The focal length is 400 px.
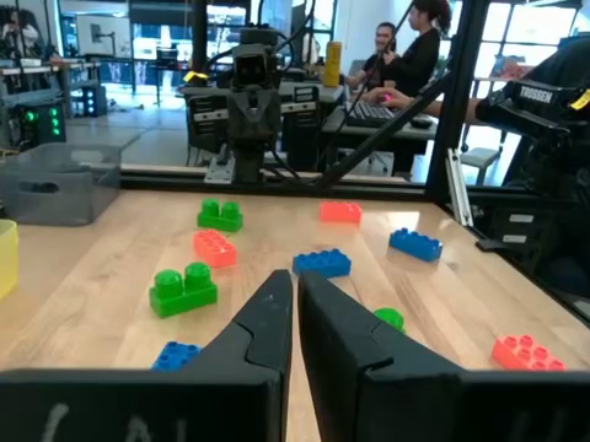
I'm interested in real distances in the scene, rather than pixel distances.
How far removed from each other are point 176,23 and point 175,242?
4.30m

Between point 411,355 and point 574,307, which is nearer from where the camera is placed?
point 411,355

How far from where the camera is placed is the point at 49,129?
12.255 ft

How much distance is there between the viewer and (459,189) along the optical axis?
746 mm

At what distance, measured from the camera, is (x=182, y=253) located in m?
0.51

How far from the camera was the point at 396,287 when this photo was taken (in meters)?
0.48

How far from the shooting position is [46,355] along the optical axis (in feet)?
1.03

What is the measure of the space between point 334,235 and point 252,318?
53.8 centimetres

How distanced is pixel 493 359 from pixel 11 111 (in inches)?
173.50

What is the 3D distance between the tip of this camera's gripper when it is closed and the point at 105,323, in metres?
0.32

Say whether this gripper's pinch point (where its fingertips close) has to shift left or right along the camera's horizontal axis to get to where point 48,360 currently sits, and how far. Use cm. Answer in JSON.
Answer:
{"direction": "left", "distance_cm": 20.4}

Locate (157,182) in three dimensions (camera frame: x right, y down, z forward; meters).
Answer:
(-0.259, -0.073, 0.731)

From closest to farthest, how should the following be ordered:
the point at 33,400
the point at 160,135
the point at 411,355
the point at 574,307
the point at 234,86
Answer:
the point at 33,400
the point at 411,355
the point at 574,307
the point at 234,86
the point at 160,135

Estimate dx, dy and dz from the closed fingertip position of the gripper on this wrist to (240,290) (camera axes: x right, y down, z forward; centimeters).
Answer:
(-6.2, 5.8, 33.2)

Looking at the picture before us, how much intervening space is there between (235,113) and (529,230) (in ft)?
2.13

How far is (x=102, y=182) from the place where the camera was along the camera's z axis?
595 mm

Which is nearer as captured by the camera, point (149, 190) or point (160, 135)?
point (149, 190)

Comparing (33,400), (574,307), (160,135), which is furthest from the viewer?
(160,135)

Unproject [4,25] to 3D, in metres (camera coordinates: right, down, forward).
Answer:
(-2.806, -1.898, 3.586)

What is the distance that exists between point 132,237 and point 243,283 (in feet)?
0.64

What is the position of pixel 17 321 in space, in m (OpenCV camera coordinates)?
(-0.262, 0.095, 0.350)

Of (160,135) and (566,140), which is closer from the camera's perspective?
(566,140)

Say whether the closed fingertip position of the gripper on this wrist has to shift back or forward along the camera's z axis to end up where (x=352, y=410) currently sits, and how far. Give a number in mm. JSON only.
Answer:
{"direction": "back", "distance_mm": 43}

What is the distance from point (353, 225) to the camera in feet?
2.14

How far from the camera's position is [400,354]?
64mm

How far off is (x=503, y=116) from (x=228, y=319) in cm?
82.4

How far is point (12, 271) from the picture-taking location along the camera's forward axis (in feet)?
1.28
